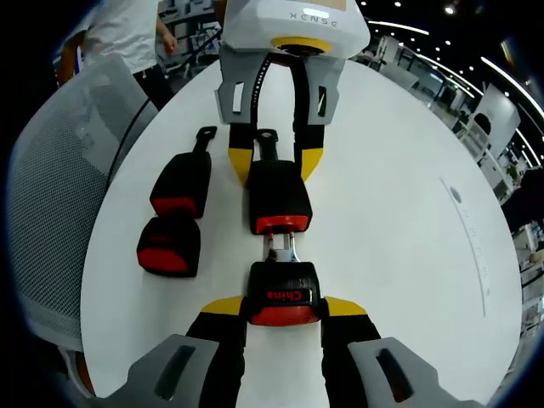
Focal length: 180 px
Q1. I wonder if the point at x=399, y=185 is further away from the camera than the point at x=401, y=108. Return a boolean.
A1. False

Q2. Work out how far the point at x=410, y=218 is from the point at x=399, y=185. Give it in centimeters.
A2. Roughly 5.6 cm

Q3. how much deeper in the frame is the point at x=388, y=93 than the point at x=216, y=235
Give it in centimeters.
A3. Roughly 38.1 cm

Q4. Depth of the point at x=206, y=129 from the viewer (centimeters)?
A4. Roughly 23.3 cm

Q5. Does the point at x=410, y=218 lie farther from the camera than the point at x=406, y=338? Return a boolean.
A5. True

Q6. dist the point at x=216, y=235 to the point at x=206, y=129 (centimeters)?
A6. Roughly 16.8 cm

